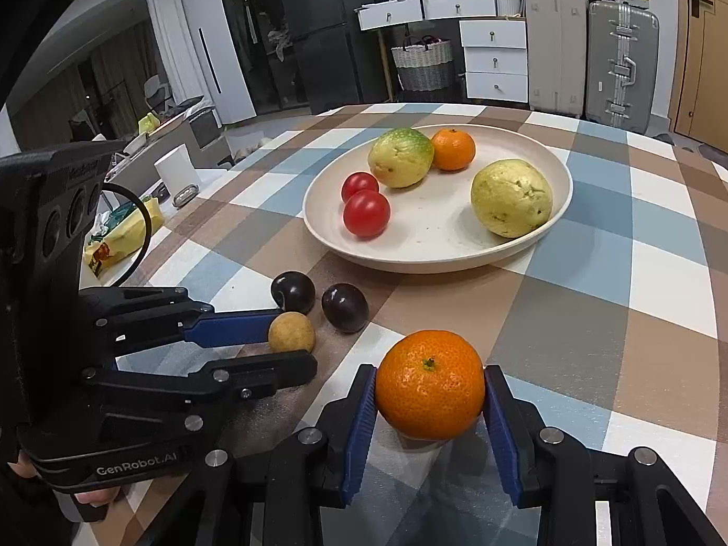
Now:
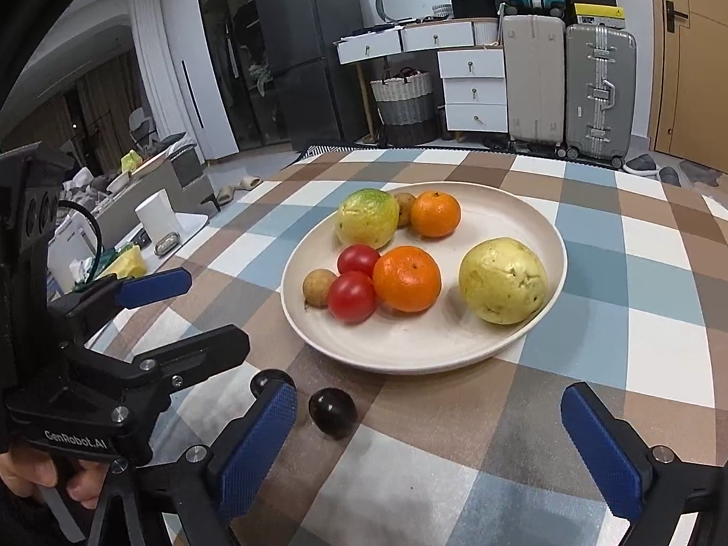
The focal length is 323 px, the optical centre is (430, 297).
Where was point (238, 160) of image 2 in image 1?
[255, 124]
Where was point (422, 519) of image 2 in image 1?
hidden
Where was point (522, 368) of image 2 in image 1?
[528, 279]
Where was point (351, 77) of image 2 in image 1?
[372, 43]
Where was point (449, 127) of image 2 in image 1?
[469, 95]
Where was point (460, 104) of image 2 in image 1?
[481, 72]
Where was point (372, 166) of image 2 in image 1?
[392, 116]
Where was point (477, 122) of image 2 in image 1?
[497, 91]
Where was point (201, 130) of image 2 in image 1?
[218, 95]
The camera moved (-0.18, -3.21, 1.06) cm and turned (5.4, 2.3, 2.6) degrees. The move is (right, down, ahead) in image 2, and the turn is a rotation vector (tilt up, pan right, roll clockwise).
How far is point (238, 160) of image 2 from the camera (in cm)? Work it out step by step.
Same point in image 1: (255, 124)
Lens distortion: too large to triangulate
Depth by eye ≈ 223.2 cm
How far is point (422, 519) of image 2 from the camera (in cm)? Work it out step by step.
Same point in image 1: hidden, so can't triangulate
Depth by eye ≈ 11.0 cm
